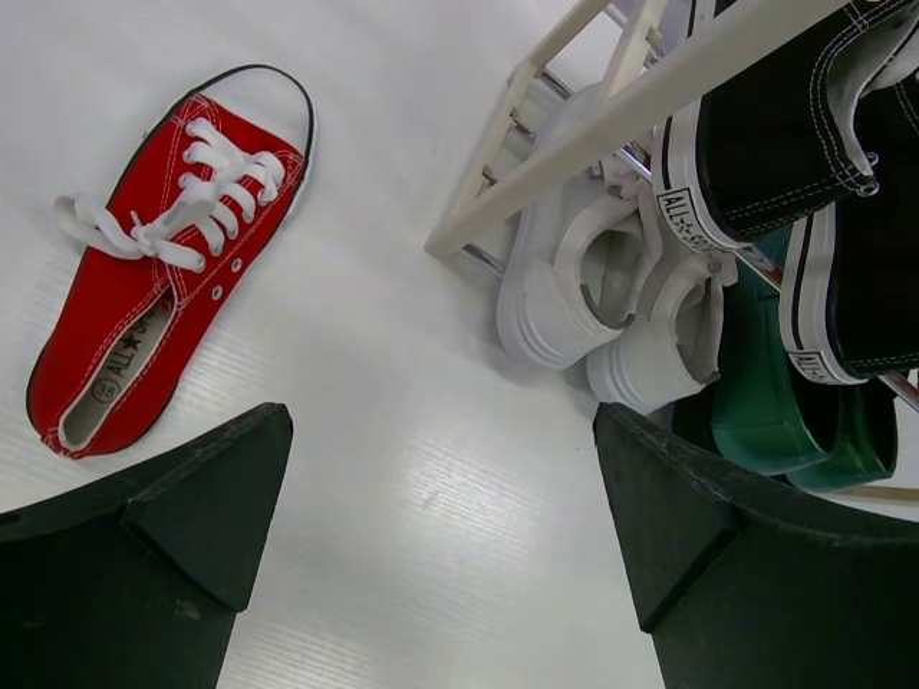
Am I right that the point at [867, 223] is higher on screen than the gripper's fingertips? Yes.
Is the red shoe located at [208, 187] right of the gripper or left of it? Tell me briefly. Left, no doubt.
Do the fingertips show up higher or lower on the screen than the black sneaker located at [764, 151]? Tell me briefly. The fingertips are lower in the photo.
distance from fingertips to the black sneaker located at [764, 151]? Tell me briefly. Estimated at 16.3 cm.
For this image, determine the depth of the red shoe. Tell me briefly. Close to 25.4 cm.
